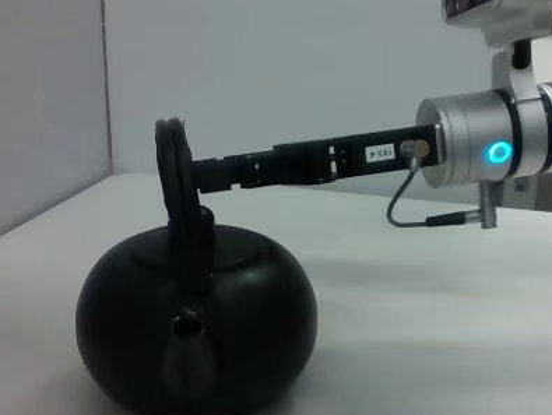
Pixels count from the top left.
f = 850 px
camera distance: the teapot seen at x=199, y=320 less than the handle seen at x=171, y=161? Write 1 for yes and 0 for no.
1
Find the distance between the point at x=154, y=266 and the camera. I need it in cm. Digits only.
43.7
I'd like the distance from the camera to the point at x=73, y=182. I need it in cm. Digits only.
86.2
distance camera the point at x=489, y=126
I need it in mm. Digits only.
481
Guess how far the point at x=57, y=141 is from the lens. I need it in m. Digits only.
0.823
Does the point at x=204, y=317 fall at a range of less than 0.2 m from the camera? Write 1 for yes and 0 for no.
0
